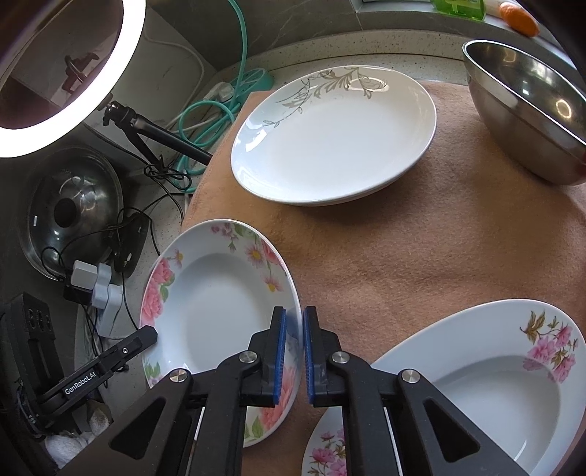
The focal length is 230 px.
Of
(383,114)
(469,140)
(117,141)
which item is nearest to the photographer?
(469,140)

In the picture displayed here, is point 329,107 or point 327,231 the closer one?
point 327,231

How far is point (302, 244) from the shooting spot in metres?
0.163

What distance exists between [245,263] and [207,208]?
0.097 m

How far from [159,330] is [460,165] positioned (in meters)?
0.295

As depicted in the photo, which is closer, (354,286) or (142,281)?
(354,286)

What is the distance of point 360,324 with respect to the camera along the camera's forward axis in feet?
0.428

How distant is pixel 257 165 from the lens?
0.620 feet

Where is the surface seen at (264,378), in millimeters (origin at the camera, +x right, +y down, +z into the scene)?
(-11, 45, 73)

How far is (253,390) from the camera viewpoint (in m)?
0.067

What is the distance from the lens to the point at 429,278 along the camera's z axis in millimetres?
119

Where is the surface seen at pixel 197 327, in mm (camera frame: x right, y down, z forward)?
(-86, 66, 182)

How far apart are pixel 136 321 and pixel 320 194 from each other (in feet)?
1.150

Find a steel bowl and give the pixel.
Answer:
(526, 120)

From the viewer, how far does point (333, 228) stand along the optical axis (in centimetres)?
15.5

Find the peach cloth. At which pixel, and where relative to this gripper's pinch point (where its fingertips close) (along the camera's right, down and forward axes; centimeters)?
(421, 256), offset (7.7, -3.5, -0.6)

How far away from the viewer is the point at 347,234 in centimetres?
14.9

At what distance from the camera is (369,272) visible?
13.7 cm
